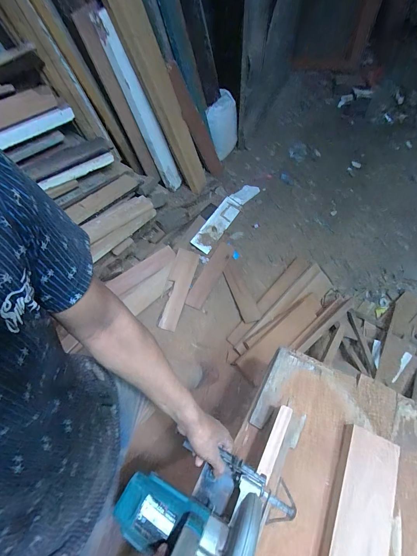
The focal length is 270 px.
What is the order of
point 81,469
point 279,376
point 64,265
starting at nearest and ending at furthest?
point 64,265 < point 81,469 < point 279,376

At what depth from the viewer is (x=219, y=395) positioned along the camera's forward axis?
49.55 inches

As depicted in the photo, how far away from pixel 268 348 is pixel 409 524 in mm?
724

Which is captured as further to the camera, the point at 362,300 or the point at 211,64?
the point at 211,64

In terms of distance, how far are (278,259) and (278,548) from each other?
128.4 cm

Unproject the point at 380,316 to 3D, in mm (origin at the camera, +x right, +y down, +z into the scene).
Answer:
(881, 198, 1397)

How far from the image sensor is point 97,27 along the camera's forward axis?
3.870ft

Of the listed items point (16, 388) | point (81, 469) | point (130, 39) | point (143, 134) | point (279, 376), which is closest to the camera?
point (16, 388)

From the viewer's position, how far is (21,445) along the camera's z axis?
0.821 feet

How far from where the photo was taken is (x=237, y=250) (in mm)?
1669

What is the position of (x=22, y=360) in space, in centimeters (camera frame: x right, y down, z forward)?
(-16.7, 7.5, 24.5)

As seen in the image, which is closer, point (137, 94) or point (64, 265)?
point (64, 265)

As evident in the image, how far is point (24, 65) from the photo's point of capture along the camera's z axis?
47.96 inches

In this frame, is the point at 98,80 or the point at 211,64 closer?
the point at 98,80

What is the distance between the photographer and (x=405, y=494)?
606 millimetres

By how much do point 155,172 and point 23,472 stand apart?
1.702 meters

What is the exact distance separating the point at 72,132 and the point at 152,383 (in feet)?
4.709

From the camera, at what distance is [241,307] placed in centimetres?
145.0

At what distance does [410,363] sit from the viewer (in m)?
1.215

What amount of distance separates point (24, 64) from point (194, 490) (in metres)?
1.721

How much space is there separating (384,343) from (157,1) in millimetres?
2089

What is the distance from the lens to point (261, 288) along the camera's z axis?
4.932ft

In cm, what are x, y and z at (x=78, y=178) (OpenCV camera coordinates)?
(-60.6, -46.6, 127.1)
